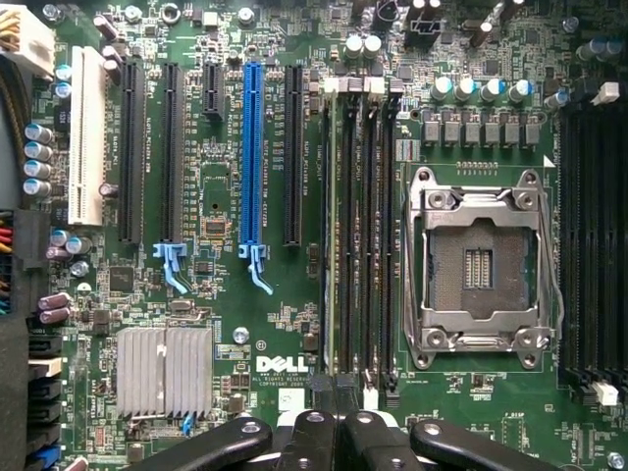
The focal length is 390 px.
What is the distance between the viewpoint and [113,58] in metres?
0.190

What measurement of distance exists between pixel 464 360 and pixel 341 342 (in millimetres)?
65

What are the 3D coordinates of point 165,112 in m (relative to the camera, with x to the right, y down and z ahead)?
(-0.073, -0.063, 0.190)

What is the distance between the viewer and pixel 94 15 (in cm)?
20.0

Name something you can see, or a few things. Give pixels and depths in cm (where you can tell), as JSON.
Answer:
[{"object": "ram", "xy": [330, 235]}, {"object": "CPU socket", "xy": [481, 260], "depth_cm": 19.9}]

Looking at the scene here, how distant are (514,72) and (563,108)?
3.2cm

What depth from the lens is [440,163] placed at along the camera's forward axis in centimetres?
20.1

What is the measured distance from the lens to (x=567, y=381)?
0.198 meters

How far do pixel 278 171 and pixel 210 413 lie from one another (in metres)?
0.130

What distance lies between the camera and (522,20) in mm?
204

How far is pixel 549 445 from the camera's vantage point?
200 mm

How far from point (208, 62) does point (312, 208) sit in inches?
3.69

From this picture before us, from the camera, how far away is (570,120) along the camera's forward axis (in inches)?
7.81

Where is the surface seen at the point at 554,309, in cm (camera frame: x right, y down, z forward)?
(12.5, 3.6, 19.8)

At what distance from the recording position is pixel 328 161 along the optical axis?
7.45 inches
